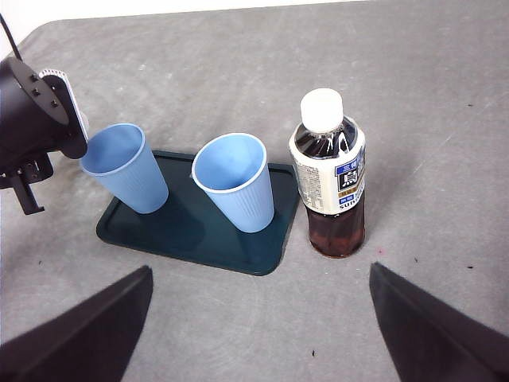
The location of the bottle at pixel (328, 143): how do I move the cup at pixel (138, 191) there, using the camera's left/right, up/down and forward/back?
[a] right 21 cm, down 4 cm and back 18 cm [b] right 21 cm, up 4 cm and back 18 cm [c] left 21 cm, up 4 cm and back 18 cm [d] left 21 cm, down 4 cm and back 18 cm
b
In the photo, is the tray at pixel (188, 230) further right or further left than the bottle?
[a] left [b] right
a
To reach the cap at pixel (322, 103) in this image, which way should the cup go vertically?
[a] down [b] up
b
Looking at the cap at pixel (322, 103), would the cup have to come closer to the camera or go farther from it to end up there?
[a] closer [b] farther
a
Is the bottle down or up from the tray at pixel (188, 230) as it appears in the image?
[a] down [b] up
b
